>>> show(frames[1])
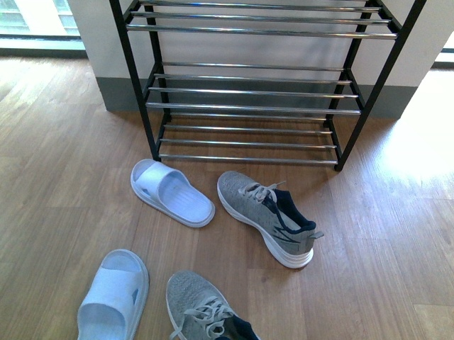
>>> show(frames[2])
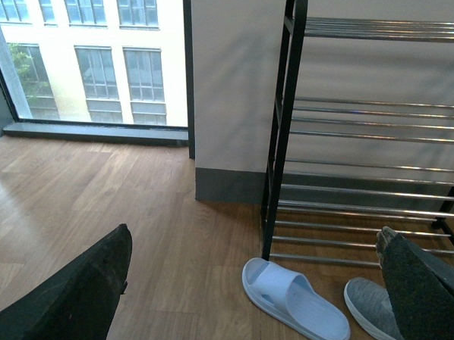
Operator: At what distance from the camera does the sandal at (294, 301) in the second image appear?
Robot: Around 59.3 cm.
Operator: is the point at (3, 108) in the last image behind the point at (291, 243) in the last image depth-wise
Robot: Yes.
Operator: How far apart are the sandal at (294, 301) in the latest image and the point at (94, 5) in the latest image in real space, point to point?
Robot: Around 125.9 cm.
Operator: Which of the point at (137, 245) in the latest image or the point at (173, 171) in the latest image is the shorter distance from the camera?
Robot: The point at (137, 245) in the latest image.
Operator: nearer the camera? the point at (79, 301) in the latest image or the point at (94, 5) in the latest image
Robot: The point at (79, 301) in the latest image.
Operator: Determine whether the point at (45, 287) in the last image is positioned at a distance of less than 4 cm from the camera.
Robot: No.
